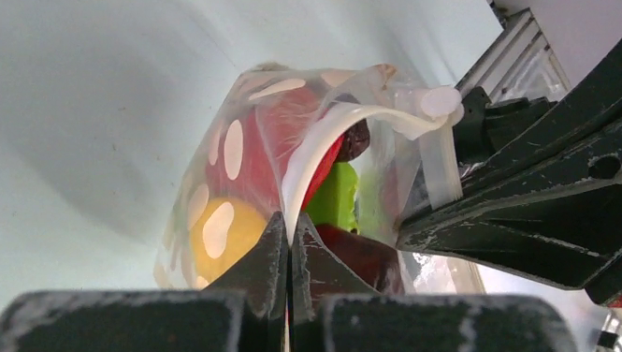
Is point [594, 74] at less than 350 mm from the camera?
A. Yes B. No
A
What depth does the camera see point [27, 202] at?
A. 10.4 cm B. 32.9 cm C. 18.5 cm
B
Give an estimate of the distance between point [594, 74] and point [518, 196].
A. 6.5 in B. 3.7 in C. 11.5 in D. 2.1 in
D
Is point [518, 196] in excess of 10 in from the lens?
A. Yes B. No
B
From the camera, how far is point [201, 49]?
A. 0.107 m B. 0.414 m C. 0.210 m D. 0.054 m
B
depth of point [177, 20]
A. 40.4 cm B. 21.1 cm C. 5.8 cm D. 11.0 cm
A
